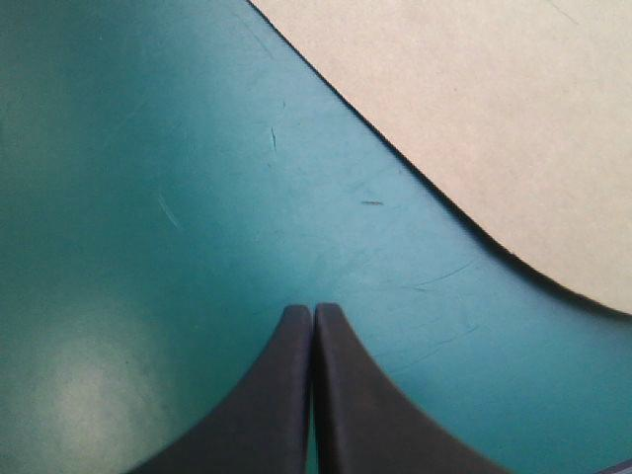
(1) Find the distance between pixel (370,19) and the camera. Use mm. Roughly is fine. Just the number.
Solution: 222
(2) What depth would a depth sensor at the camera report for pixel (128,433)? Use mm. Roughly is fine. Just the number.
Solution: 187
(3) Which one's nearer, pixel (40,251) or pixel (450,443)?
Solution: pixel (450,443)
